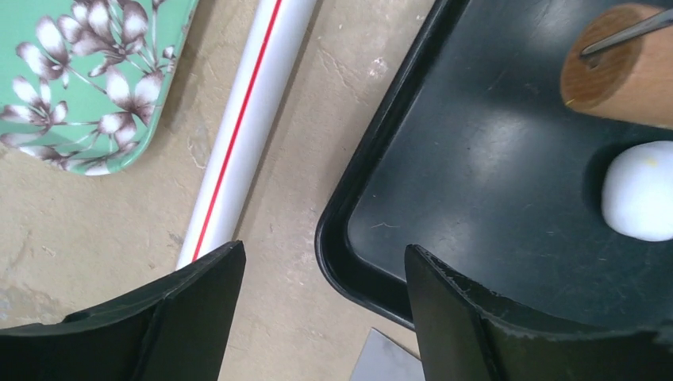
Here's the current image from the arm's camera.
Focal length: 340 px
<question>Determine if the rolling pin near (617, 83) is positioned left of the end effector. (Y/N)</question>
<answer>N.</answer>
